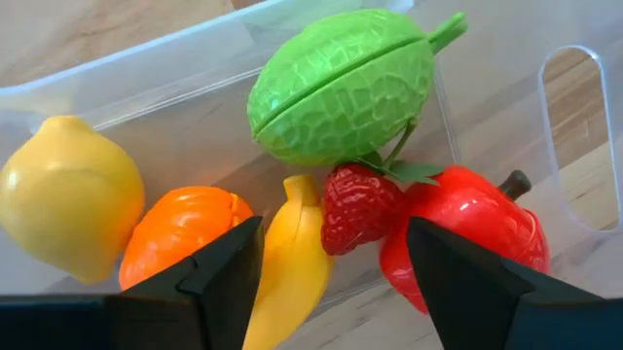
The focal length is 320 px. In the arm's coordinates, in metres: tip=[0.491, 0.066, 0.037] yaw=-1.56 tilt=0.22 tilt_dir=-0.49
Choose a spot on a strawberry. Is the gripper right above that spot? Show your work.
Strawberry: at (360, 206)
Spot straight below the gripper: (340, 228)
Gap right in the image ~ 0.007 m
Gap up in the image ~ 0.008 m
Image right, in the arm's axes = (cos(yaw), sin(yaw)) = (cos(-1.56), sin(-1.56)) = (0.011, -1.000)
Image up, in the arm's axes = (-sin(yaw), cos(yaw)) = (1.000, 0.011)
Move = gap right * image right + gap up * image up = 0.007 * (0.011, -1.000) + 0.008 * (1.000, 0.011) = (0.008, -0.007) m
Goal = tip + move = (0.491, 0.066) + (0.008, -0.007) = (0.499, 0.059) m
Distance to move = sqrt(0.008**2 + (-0.007)**2) = 0.011 m
Lined up (within 0.02 m)? 0.011 < 0.02, so yes
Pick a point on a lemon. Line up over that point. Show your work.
Lemon: at (67, 194)
Spot straight below the gripper: (340, 228)
Gap right in the image ~ -0.093 m
Gap up in the image ~ 0.014 m
Image right, in the arm's axes = (cos(yaw), sin(yaw)) = (cos(-1.56), sin(-1.56)) = (0.011, -1.000)
Image up, in the arm's axes = (-sin(yaw), cos(yaw)) = (1.000, 0.011)
Move = gap right * image right + gap up * image up = -0.093 * (0.011, -1.000) + 0.014 * (1.000, 0.011) = (0.013, 0.093) m
Goal = tip + move = (0.491, 0.066) + (0.013, 0.093) = (0.504, 0.159) m
Distance to move = sqrt(0.013**2 + 0.093**2) = 0.094 m
Lined up before the move (within 0.02 m)? 0.094 >= 0.02, so no
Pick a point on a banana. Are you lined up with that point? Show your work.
Banana: at (291, 267)
Spot straight below the gripper: (340, 228)
Gap right in the image ~ -0.018 m
Gap up in the image ~ -0.018 m
Image right, in the arm's axes = (cos(yaw), sin(yaw)) = (cos(-1.56), sin(-1.56)) = (0.011, -1.000)
Image up, in the arm's axes = (-sin(yaw), cos(yaw)) = (1.000, 0.011)
Move = gap right * image right + gap up * image up = -0.018 * (0.011, -1.000) + (-0.018) * (1.000, 0.011) = (-0.018, 0.018) m
Goal = tip + move = (0.491, 0.066) + (-0.018, 0.018) = (0.473, 0.084) m
Distance to move = sqrt((-0.018)**2 + 0.018**2) = 0.025 m
Lined up (within 0.02 m)? 0.025 >= 0.02, so no
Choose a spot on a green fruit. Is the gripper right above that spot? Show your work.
Green fruit: at (340, 87)
Spot straight below the gripper: (340, 228)
Gap right in the image ~ -0.002 m
Gap up in the image ~ 0.047 m
Image right, in the arm's axes = (cos(yaw), sin(yaw)) = (cos(-1.56), sin(-1.56)) = (0.011, -1.000)
Image up, in the arm's axes = (-sin(yaw), cos(yaw)) = (1.000, 0.011)
Move = gap right * image right + gap up * image up = -0.002 * (0.011, -1.000) + 0.047 * (1.000, 0.011) = (0.047, 0.003) m
Goal = tip + move = (0.491, 0.066) + (0.047, 0.003) = (0.538, 0.069) m
Distance to move = sqrt(0.047**2 + 0.003**2) = 0.047 m
Lined up (within 0.02 m)? 0.047 >= 0.02, so no
